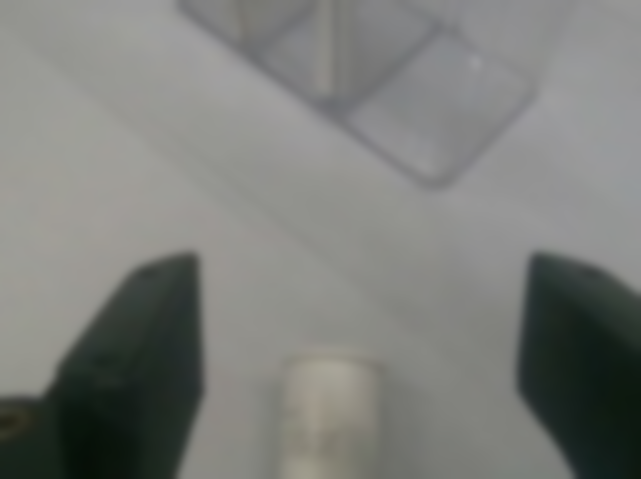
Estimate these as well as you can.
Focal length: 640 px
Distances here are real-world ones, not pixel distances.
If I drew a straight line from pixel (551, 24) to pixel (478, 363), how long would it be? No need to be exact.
Approximately 9 cm.
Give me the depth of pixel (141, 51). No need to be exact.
Approximately 23 cm.
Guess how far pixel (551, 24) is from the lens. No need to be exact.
Approximately 17 cm.
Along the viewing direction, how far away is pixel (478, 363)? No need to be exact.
Approximately 18 cm.
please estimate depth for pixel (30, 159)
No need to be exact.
Approximately 21 cm.
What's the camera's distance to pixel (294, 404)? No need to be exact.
Approximately 15 cm.
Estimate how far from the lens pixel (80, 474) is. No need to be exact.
Approximately 7 cm.
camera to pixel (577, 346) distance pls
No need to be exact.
Approximately 9 cm.
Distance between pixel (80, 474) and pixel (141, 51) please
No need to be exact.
Approximately 19 cm.
